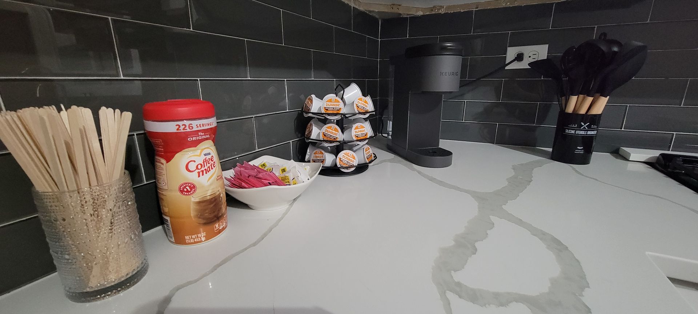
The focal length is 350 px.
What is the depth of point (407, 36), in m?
1.095
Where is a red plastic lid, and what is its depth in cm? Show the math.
Pixel: (178, 110)
Edges: (143, 111), (214, 109)
Apparent size = √((214 − 143)² + (111 − 109)²) = 71 px
Actual size ≈ 8.7 cm
Distance = focal length × actual size / apparent size = 350 × 8.7 / 71 = 42.9 cm
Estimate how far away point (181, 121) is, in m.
0.423
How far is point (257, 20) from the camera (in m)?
0.640
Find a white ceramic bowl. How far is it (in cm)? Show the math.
Pixel: (271, 191)
Edges: (231, 195), (319, 172)
Apparent size = √((319 − 231)² + (195 − 172)²) = 91 px
Actual size ≈ 14.5 cm
Distance = focal length × actual size / apparent size = 350 × 14.5 / 91 = 55.8 cm
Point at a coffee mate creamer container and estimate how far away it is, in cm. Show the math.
Pixel: (186, 169)
Edges: (176, 100), (199, 243)
Apparent size = √((199 − 176)² + (243 − 100)²) = 145 px
Actual size ≈ 18.5 cm
Distance = focal length × actual size / apparent size = 350 × 18.5 / 145 = 44.7 cm
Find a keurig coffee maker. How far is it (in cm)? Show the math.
Pixel: (423, 101)
Edges: (414, 163), (430, 44)
Apparent size = √((430 − 414)² + (163 − 44)²) = 120 px
Actual size ≈ 28.8 cm
Distance = focal length × actual size / apparent size = 350 × 28.8 / 120 = 84.0 cm
